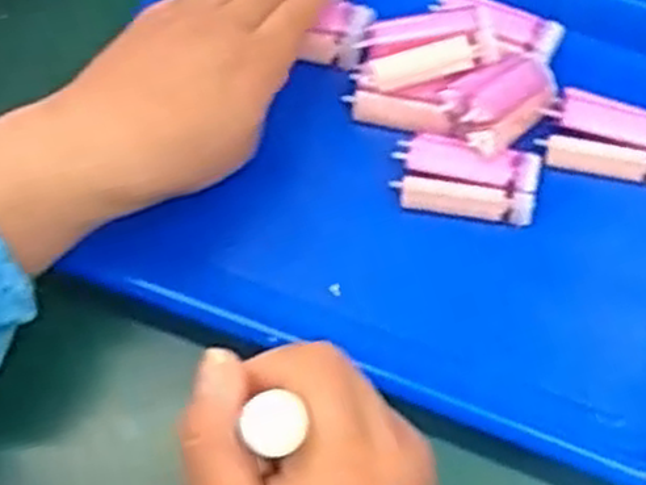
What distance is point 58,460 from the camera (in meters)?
0.439

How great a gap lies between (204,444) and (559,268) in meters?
0.199

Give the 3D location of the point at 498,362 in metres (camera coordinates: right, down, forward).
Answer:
(0.079, 0.053, 0.420)

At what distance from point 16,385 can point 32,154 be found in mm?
105

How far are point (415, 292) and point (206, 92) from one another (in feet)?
0.429

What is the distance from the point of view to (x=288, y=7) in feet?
1.545

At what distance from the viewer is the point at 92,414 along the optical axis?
1.462 feet

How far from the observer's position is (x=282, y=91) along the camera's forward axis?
0.499 m

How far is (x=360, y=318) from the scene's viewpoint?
439 millimetres

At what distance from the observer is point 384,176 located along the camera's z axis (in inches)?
18.61

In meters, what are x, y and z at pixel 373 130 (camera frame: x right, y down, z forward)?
(0.027, -0.057, 0.484)

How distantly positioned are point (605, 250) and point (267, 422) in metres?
0.213

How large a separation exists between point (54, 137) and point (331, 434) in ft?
0.593

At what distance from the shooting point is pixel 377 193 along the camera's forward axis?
0.468 metres

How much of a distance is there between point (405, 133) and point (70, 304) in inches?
6.90

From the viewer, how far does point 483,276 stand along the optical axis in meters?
0.445

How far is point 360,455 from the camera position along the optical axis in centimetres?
30.5

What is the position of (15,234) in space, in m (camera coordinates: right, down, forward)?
(-0.120, -0.004, 0.398)
